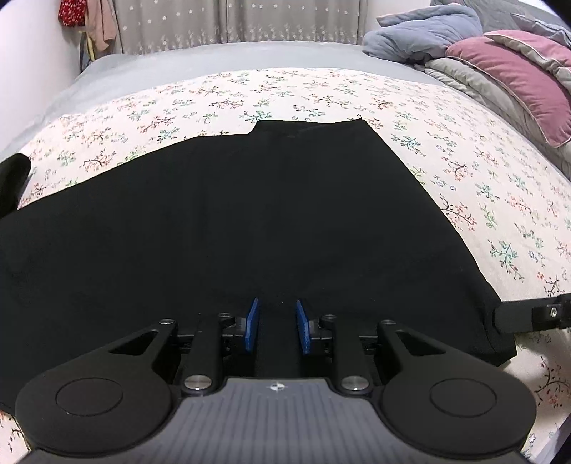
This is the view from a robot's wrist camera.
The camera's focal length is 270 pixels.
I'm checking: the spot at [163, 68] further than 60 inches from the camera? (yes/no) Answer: no
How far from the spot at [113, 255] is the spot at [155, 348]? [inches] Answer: 5.1
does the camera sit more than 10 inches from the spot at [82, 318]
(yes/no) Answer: no
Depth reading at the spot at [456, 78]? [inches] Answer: 25.1
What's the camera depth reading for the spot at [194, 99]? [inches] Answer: 14.7
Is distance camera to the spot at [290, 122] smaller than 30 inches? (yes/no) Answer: yes
